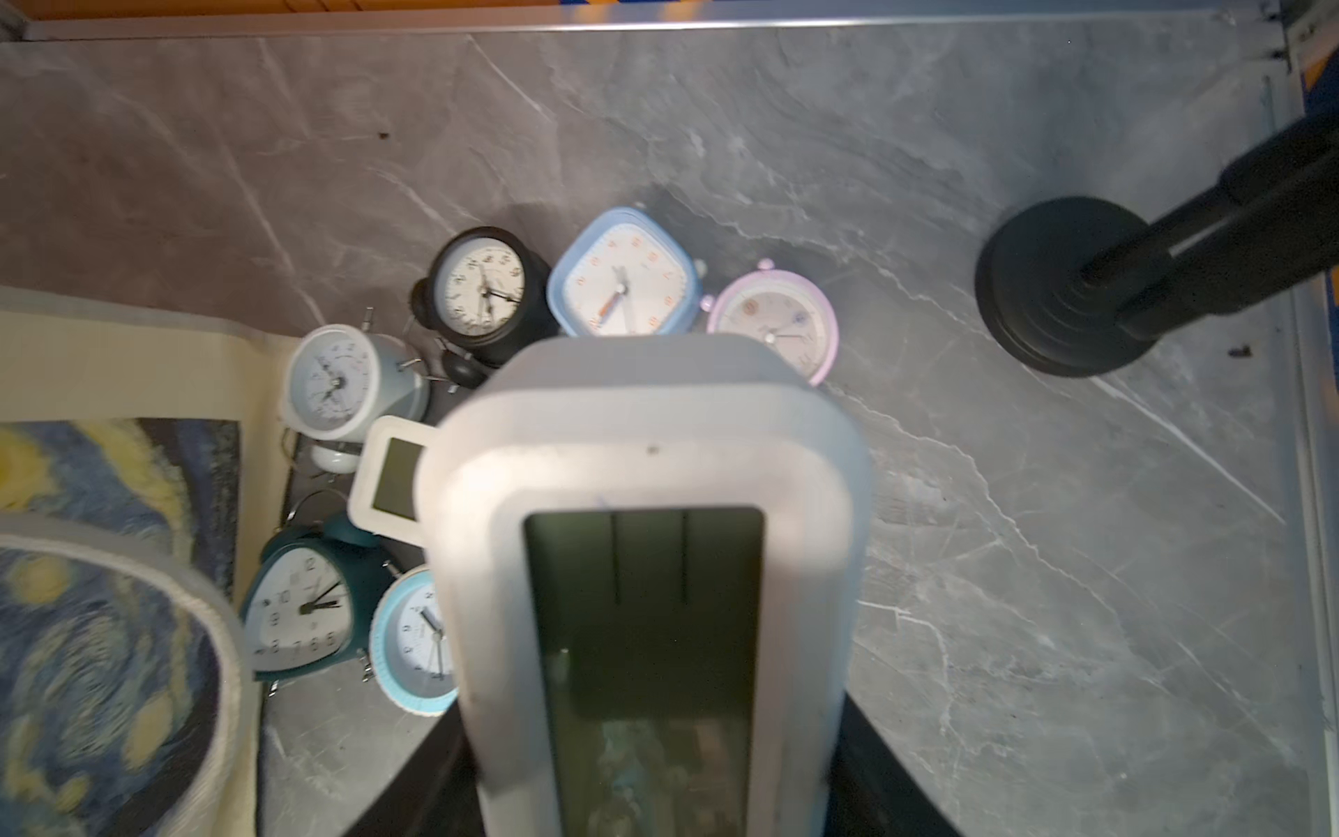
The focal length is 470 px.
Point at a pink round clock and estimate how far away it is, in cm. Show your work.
Location: (775, 327)
Edges: (725, 289), (838, 346)
Size in the image = sqrt((838 - 725)^2 + (346 - 289)^2) = 127 px
Real size ≈ 8.0 cm
Depth = focal length * real size / size in the image = 470 * 8.0 / 127 = 29.6 cm
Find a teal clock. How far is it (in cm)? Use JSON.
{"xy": [307, 603], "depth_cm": 30.1}
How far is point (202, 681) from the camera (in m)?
0.274
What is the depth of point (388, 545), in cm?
33.7
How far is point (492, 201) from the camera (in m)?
0.385
